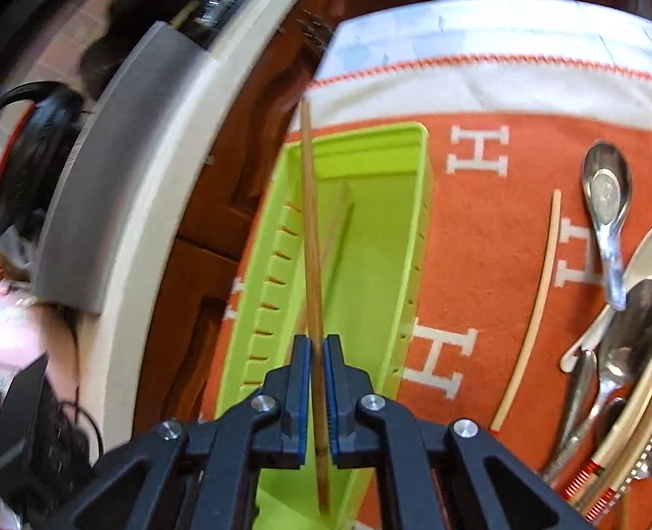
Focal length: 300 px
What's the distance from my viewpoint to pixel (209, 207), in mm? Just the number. 320
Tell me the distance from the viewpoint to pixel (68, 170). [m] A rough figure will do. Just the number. 0.21
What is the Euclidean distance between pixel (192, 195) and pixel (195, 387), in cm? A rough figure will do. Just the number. 24
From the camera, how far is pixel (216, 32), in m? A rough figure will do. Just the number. 0.33
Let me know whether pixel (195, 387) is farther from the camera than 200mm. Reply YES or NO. YES
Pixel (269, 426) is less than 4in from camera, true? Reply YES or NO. YES
